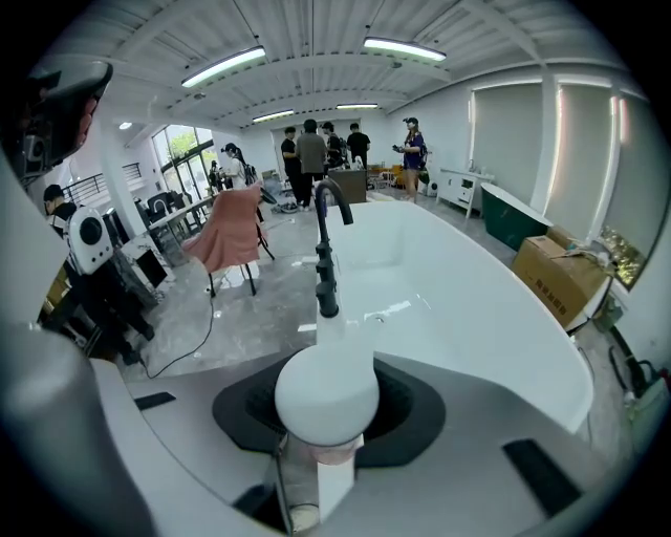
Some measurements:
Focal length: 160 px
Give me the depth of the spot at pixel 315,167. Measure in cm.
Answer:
250.9 centimetres.
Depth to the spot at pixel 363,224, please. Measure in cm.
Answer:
115.7 centimetres.
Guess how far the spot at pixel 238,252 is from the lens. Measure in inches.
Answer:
46.5 inches.
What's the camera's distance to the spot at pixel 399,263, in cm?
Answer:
132.9 centimetres.
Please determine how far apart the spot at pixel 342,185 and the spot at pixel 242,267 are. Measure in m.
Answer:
1.720 metres.
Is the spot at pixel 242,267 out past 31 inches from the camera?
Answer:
Yes.
